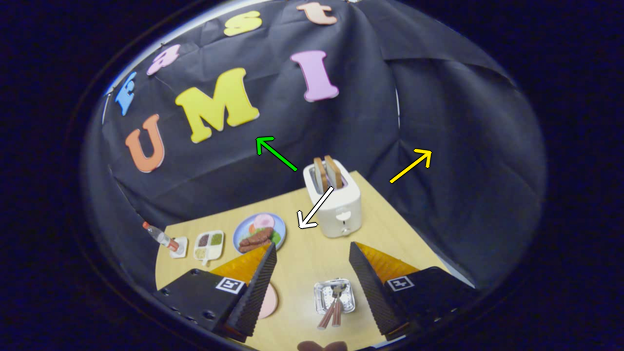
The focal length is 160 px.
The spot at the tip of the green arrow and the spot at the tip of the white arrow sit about 46.1 centimetres from each other.
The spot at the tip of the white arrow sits 49.8 centimetres from the camera.
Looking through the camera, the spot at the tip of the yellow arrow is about 60.3 centimetres away.
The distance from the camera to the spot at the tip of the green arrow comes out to 64.6 centimetres.
